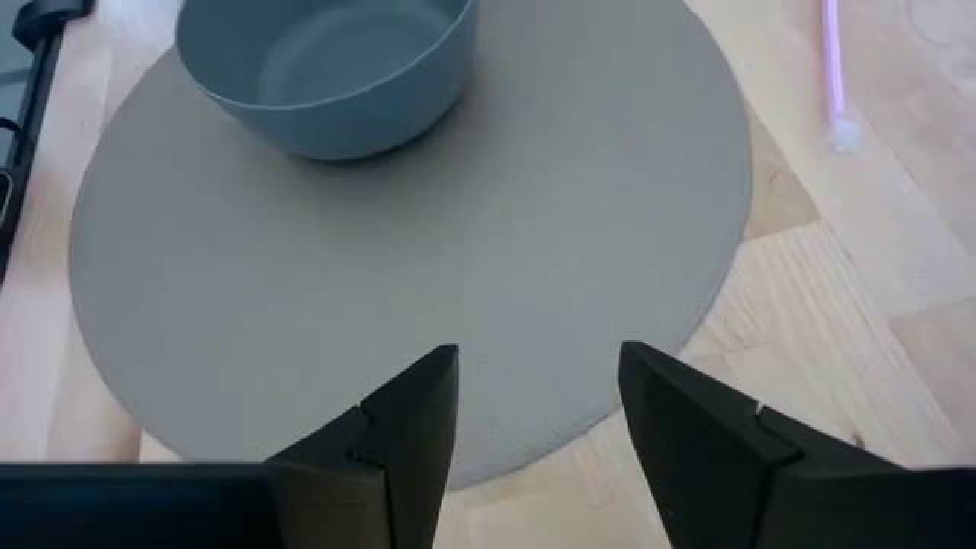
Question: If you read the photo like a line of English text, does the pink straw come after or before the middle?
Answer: After

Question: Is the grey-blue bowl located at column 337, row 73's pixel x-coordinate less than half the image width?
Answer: Yes

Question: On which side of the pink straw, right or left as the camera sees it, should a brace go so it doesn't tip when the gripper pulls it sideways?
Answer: Left

